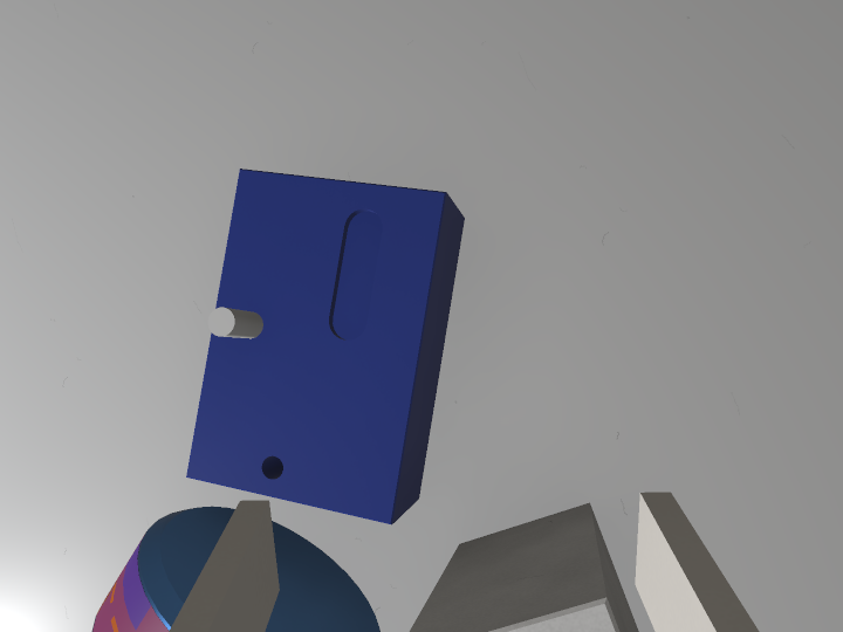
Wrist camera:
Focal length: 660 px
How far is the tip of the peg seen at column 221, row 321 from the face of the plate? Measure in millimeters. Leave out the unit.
19

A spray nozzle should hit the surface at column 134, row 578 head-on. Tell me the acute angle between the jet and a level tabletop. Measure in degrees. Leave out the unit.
46

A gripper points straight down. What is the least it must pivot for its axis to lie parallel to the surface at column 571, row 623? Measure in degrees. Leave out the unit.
90

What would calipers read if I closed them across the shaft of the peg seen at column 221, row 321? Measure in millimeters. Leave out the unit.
9

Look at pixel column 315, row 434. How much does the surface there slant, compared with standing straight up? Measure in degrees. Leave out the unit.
90

